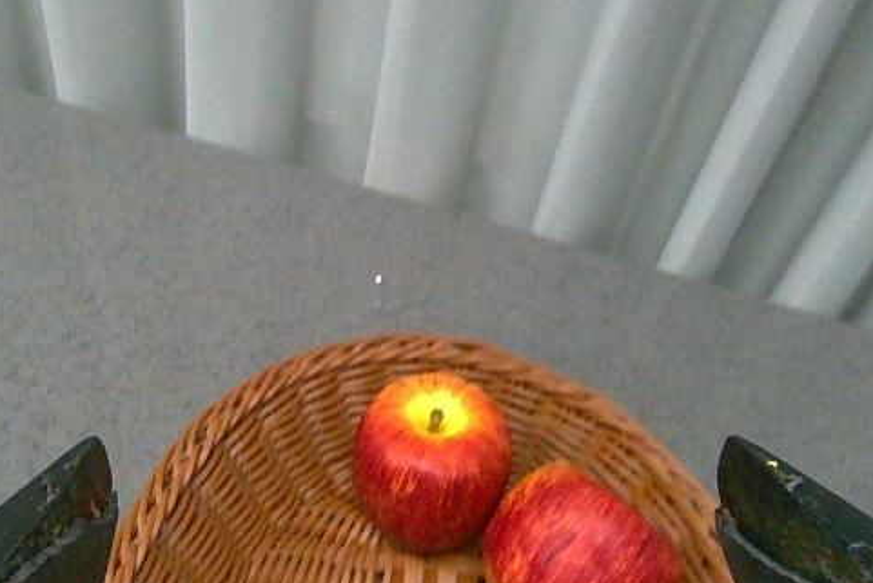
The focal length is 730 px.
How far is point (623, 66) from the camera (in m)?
0.479
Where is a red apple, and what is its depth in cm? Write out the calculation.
Pixel: (432, 440)
Edge pixels: (392, 536), (469, 382)
Size in pixels = sqrt((469 - 392)**2 + (536 - 382)**2) = 172 px
Real size ~ 7.4 cm
Depth = focal length * real size / size in pixels = 730 * 7.4 / 172 = 31.4 cm
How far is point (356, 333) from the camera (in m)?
0.459
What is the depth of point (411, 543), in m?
0.309
